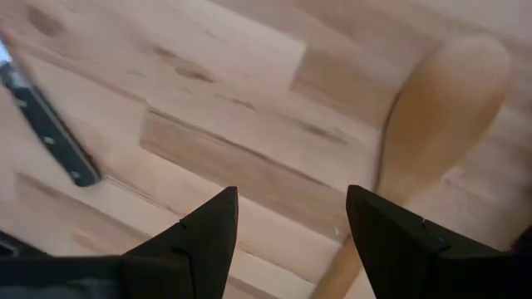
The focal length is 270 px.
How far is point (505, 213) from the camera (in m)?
0.20
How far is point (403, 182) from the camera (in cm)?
20.4
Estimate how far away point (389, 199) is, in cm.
21.0
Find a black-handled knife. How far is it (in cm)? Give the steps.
Position in the image: (46, 124)
Endpoints: (29, 124), (53, 107)
Apparent size = √((53 − 29)² + (124 − 107)²) = 29 px
True size ≈ 2.5 cm
Distance from the camera = focal length × true size / apparent size = 270 × 2.5 / 29 = 23.3 cm
